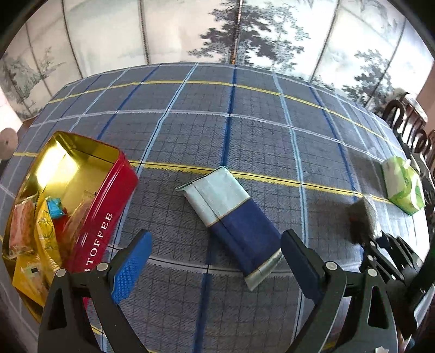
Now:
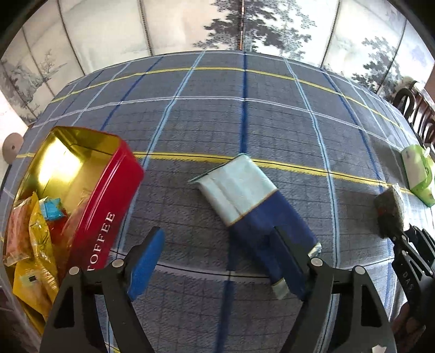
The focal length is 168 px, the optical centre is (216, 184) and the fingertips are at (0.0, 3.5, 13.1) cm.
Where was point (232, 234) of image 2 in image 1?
[211, 233]
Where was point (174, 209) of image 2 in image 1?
[164, 212]
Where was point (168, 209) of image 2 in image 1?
[158, 212]
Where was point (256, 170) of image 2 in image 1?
[233, 181]
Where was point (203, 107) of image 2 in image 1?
[192, 122]
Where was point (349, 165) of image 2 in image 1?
[323, 177]
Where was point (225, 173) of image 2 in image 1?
[207, 183]
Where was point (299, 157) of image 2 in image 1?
[274, 169]
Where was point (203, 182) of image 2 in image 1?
[188, 190]
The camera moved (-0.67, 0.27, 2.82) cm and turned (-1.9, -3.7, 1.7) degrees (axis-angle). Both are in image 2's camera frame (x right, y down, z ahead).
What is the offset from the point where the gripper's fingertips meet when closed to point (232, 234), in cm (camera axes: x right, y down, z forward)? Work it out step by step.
Match in image 1: (211, 233)
Lens distortion: small
Without the rotation = (211, 233) rotated by (1.9, 3.7, -1.7) degrees = (223, 227)
Disparity in x = 223 - 232 = -9 px, too small to triangulate
Estimated depth ≈ 13.4 cm
Right of the camera = (x - centre x) * depth / focal length = (232 - 216) * 13.4 / 168 = 1.3 cm
Down from the camera = (y - centre y) * depth / focal length = (234 - 184) * 13.4 / 168 = 4.0 cm
From the fingertips = (right, down, depth) - fingertips = (1.3, 4.0, 13.4) - (0.0, 3.5, 13.1) = (1.3, 0.5, 0.3) cm
Between the fingers? yes
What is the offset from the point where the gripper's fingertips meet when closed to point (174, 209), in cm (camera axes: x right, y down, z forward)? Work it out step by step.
Match in image 1: (164, 212)
Lens distortion: small
Without the rotation = (164, 212) rotated by (1.9, 3.7, -1.7) degrees = (177, 207)
Disparity in x = 177 - 174 = 3 px, too small to triangulate
Estimated depth ≈ 14.6 cm
Right of the camera = (x - centre x) * depth / focal length = (174 - 216) * 14.6 / 168 = -3.6 cm
Down from the camera = (y - centre y) * depth / focal length = (209 - 184) * 14.6 / 168 = 2.2 cm
From the fingertips = (right, down, depth) - fingertips = (-3.6, 2.2, 14.6) - (0.0, 3.5, 13.1) = (-3.6, -1.3, 1.5) cm
Between the fingers? no
